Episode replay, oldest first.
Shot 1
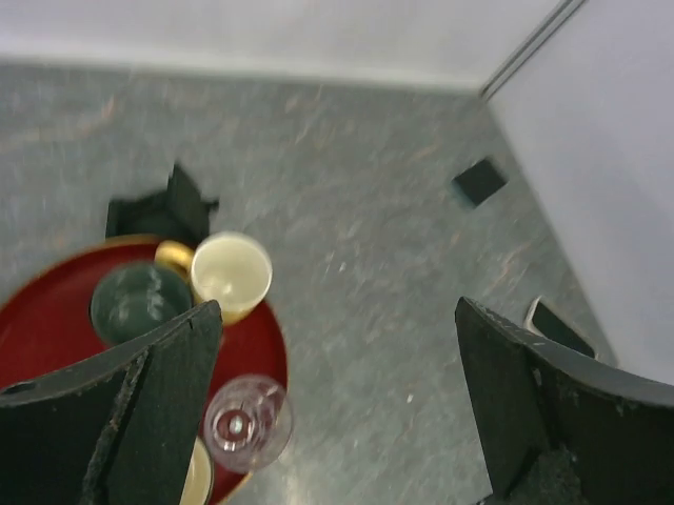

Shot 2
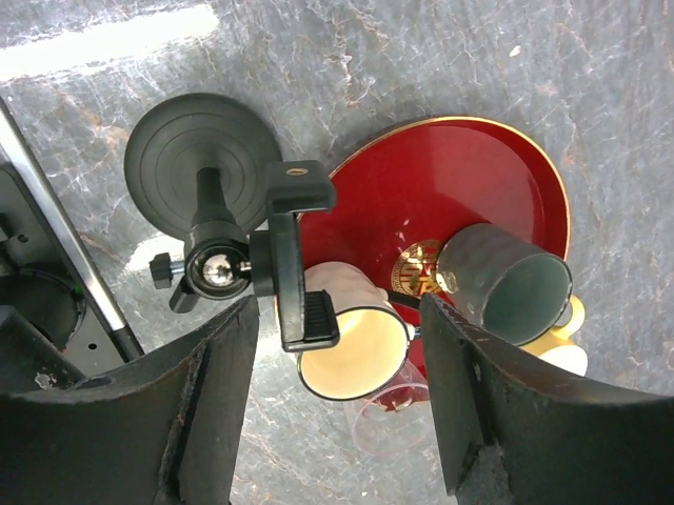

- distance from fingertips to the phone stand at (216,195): 0.125 m
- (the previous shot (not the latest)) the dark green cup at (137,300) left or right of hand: left
